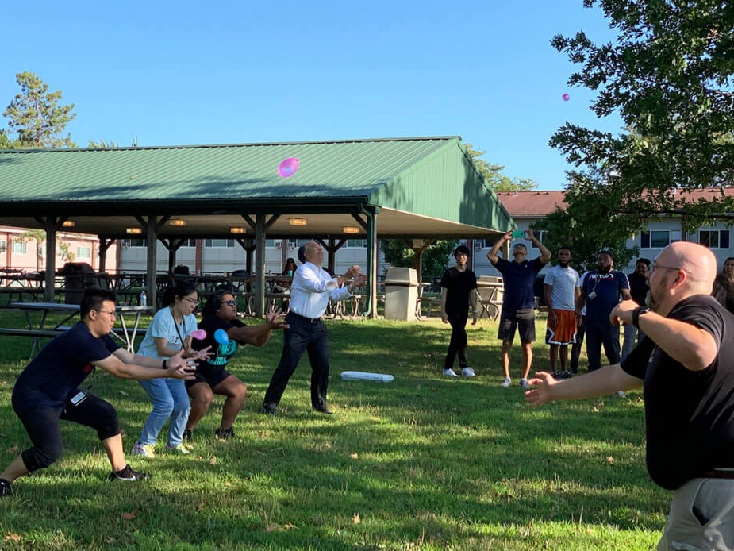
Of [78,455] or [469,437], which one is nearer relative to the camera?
[78,455]

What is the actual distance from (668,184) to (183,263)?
48.6m

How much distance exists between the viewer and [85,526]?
14.5 ft

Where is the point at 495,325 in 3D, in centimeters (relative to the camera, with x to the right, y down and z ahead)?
(365, 141, 2126)

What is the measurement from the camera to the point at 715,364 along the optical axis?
2600mm

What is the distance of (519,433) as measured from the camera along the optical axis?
7.34 meters

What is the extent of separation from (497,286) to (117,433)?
63.0ft

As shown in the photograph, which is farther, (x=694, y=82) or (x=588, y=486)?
(x=694, y=82)

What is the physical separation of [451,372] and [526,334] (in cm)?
156

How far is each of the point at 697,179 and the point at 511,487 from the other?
9639mm

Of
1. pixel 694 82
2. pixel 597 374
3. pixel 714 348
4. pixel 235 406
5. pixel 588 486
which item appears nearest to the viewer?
pixel 714 348

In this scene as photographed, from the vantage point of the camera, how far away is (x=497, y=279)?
25303 millimetres

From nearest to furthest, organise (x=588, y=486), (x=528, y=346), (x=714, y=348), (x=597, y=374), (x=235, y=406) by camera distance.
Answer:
(x=714, y=348) < (x=597, y=374) < (x=588, y=486) < (x=235, y=406) < (x=528, y=346)

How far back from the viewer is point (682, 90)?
12.4 meters

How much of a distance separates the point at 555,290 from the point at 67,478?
7.73 meters

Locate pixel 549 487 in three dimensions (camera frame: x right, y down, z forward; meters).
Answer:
(1.34, 1.55, 5.48)

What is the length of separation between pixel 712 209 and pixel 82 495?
15.0 m

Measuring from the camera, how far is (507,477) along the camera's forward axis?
574cm

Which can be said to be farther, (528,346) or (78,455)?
(528,346)

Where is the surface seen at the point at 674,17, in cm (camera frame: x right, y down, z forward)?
(517, -435, 1261)

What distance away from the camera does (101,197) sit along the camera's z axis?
66.8 ft

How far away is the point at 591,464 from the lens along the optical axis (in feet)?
20.4

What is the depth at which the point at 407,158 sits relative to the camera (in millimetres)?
21400
